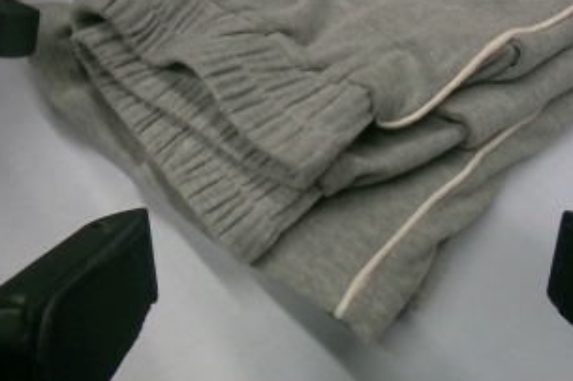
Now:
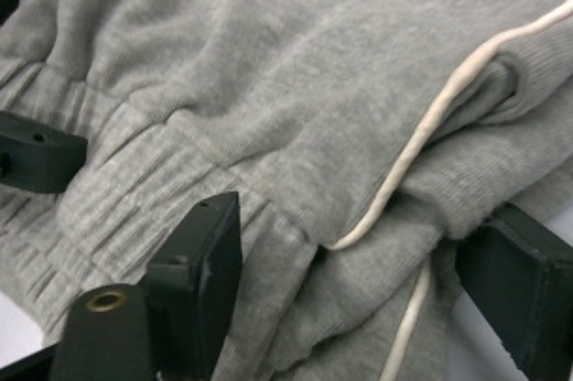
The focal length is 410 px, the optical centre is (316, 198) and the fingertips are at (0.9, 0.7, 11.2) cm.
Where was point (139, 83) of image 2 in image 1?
[248, 6]
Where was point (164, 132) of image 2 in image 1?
[265, 39]
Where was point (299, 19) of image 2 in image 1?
out of view
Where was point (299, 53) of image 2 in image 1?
[362, 16]
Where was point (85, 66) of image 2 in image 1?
out of view
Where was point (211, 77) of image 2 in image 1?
[305, 20]
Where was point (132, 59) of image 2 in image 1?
out of view
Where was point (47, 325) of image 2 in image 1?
[155, 149]
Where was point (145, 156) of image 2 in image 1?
[251, 44]
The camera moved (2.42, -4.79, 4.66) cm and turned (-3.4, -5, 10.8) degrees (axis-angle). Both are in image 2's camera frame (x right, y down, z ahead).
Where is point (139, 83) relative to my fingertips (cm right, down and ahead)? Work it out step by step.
Match in image 1: (248, 6)
Lens distortion: small
Without the rotation = (248, 6) rotated by (3.4, 5, -10.8) degrees = (245, -8)
Shift in x = 245 - 139 = 106 px
Pixels from centre = 245 - 316 = -71 px
Depth = (focal length · move right - pixels from centre · move ahead) / shift = (410 · 2.42 - (-71) · 4.66) / 106 = (992.2 - (-330.86)) / 106 = 1323.06 / 106 = 12.5 cm
Right of the camera = (x - centre x) · depth / focal length = (139 - 316) · 12.5 / 410 = -5.4 cm
Down from the camera = (y - centre y) · depth / focal length = (83 - 198) · 12.5 / 410 = -3.5 cm
From the fingertips = (right, down, depth) - fingertips = (-5.4, -3.5, 12.5) - (0.9, 0.7, 11.2) = (-6.3, -4.2, 1.3) cm
Would the fingertips close on that exact spot? no
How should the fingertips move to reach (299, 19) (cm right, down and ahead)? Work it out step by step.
Match in image 1: out of view, so can't triangulate
Depth ≈ 12.8 cm
Right of the camera = (x - centre x) · depth / focal length = (299 - 316) · 12.8 / 410 = -0.5 cm
Down from the camera = (y - centre y) · depth / focal length = (19 - 198) · 12.8 / 410 = -5.6 cm
From the fingertips = (right, down, depth) - fingertips = (-0.5, -5.6, 12.8) - (0.9, 0.7, 11.2) = (-1.4, -6.3, 1.6) cm
Would the fingertips close on that exact spot? no
